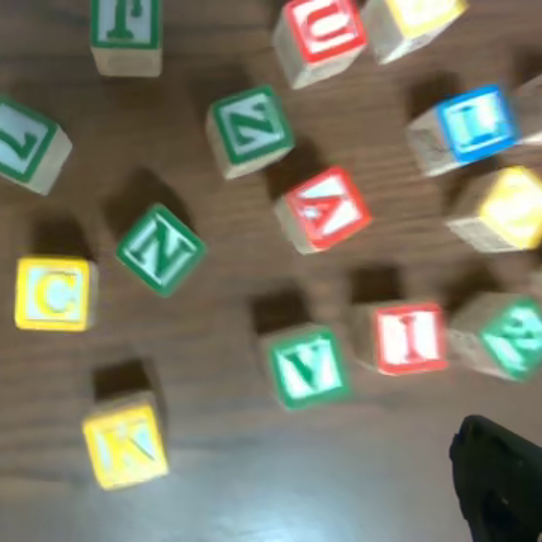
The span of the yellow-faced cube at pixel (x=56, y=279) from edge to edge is 3.2 cm.
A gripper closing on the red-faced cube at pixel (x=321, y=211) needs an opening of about 3.6 cm.
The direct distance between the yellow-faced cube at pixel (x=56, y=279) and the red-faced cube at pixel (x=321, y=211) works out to 11.9 cm.
